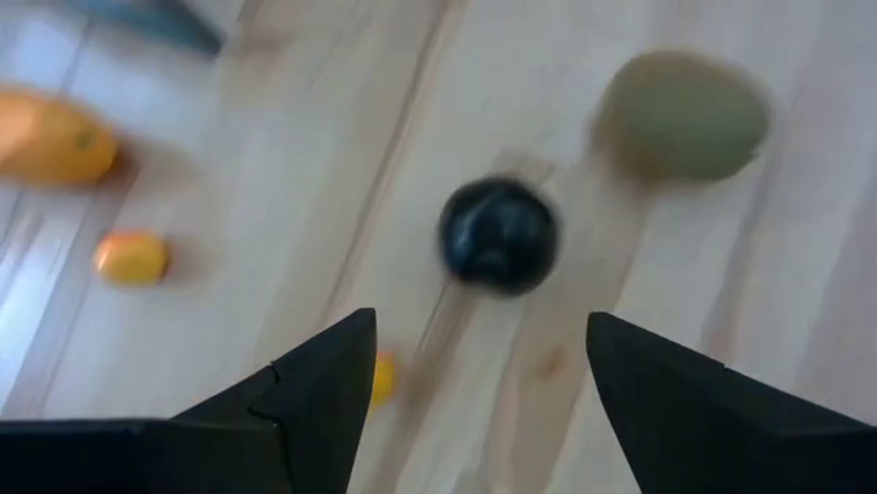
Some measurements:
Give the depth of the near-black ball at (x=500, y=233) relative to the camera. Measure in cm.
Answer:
19.2 cm
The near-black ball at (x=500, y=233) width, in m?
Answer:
0.054 m
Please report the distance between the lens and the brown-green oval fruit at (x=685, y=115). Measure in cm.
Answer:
18.6 cm
